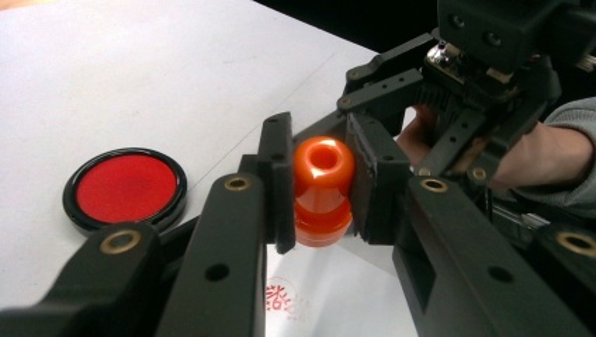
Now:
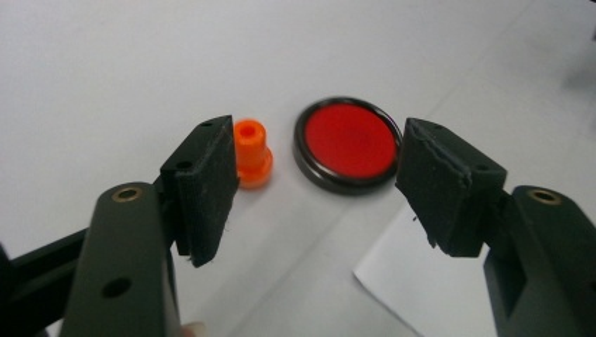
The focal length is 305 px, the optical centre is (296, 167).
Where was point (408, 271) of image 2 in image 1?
hidden
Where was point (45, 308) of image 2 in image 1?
on the gripper
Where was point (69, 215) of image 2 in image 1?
out of view
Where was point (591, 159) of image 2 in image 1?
hidden
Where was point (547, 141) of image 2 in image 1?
hidden
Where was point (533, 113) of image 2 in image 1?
hidden
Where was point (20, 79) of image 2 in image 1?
out of view
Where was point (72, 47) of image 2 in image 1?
out of view
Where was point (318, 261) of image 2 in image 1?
hidden
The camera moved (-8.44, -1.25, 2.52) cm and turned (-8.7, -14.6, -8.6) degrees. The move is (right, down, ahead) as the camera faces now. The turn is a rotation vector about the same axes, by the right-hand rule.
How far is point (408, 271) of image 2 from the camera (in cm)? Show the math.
Same point in image 1: hidden, so can't triangulate
Estimated depth ≈ 15.2 cm
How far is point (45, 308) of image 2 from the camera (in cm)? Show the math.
Same point in image 1: it moves with the camera, so can't triangulate
Estimated depth ≈ 6.2 cm
